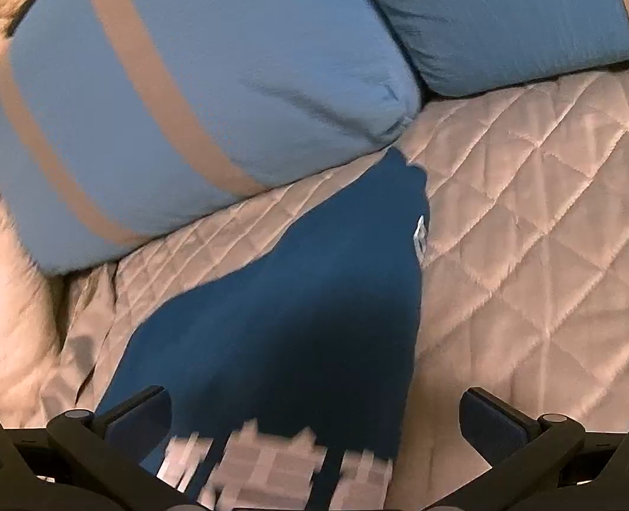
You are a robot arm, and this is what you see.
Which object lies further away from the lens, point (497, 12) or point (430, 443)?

point (497, 12)

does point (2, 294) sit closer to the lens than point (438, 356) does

No

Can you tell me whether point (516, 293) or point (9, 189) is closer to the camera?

point (516, 293)

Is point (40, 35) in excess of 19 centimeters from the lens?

Yes

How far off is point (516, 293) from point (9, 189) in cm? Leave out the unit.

59.9

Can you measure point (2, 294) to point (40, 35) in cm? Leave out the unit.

34.9

